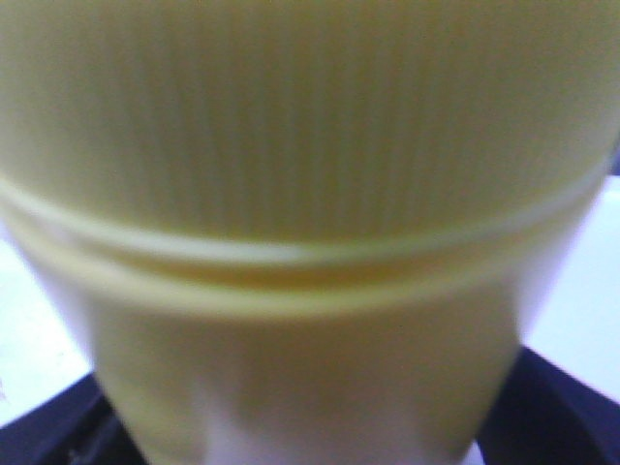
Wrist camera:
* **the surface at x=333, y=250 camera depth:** 4.5 inches
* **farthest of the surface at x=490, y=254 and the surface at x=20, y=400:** The surface at x=20, y=400
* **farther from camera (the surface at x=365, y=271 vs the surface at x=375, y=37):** The surface at x=365, y=271
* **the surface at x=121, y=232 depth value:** 4.6 inches
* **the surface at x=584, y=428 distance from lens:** 2.6 inches
